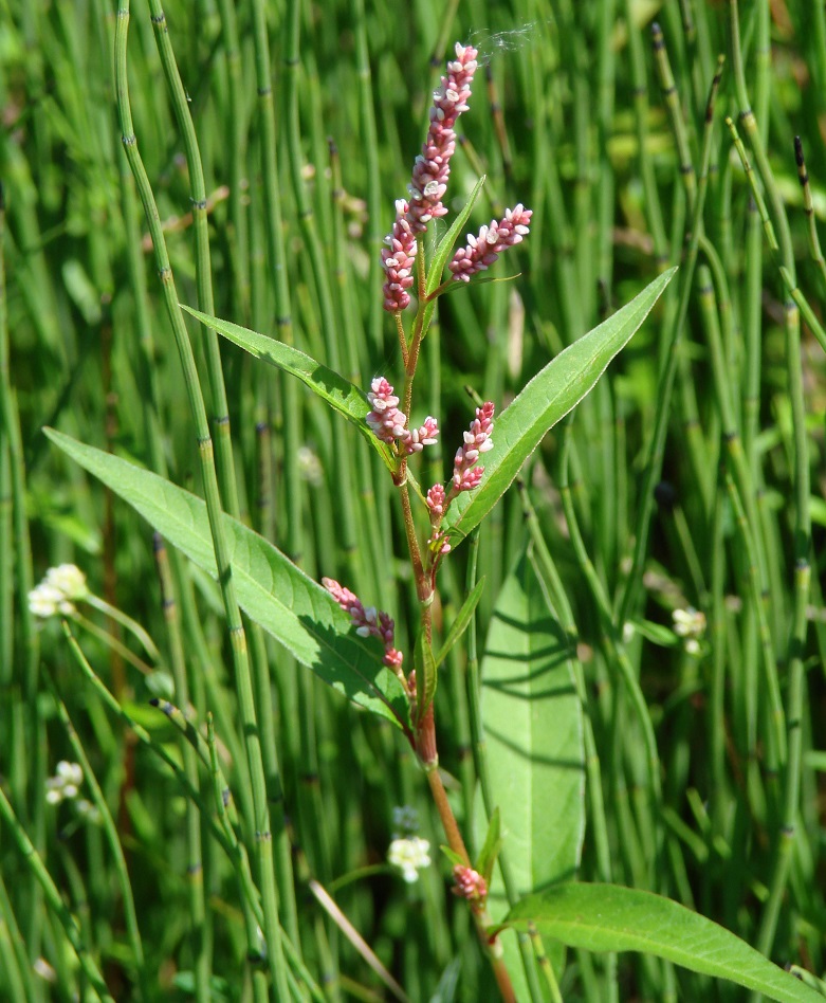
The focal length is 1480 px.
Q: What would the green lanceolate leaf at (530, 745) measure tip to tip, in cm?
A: ~10.4 centimeters
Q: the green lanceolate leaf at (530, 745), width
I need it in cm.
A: ~2.2 centimeters
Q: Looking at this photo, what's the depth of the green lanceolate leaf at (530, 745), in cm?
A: ~34.6 centimeters
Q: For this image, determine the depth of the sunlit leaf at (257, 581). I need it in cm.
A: ~30.4 centimeters
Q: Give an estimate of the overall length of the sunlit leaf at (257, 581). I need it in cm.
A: ~9.3 centimeters
